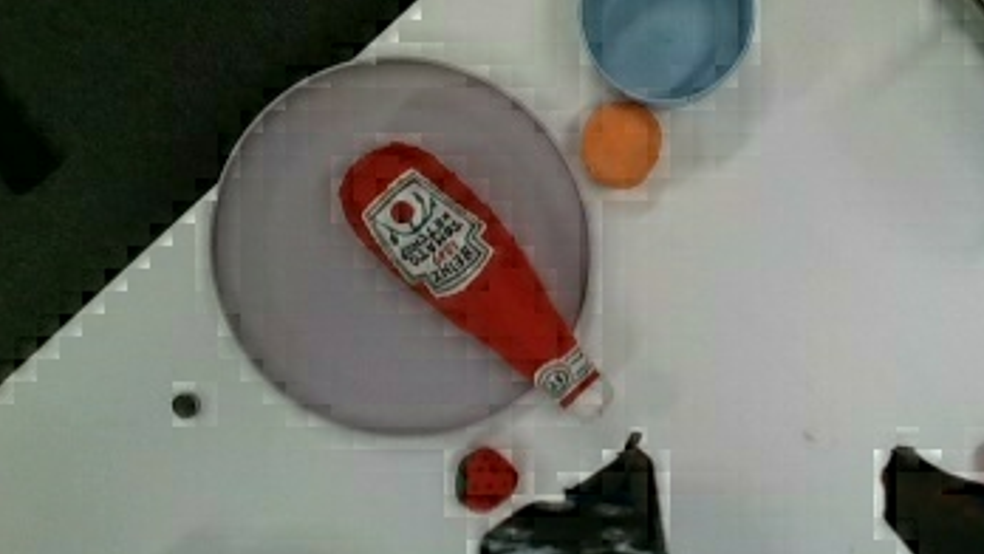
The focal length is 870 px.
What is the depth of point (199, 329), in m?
0.58
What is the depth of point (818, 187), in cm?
60.2
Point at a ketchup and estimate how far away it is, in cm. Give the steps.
Location: (434, 233)
Opposite edges: (360, 159), (604, 403)
Apparent size = √((604 - 360)² + (403 - 159)²) = 345 px
True size ≈ 22.2 cm
Depth = focal length × true size / apparent size = 870 × 22.2 / 345 = 56.0 cm
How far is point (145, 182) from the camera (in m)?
1.28
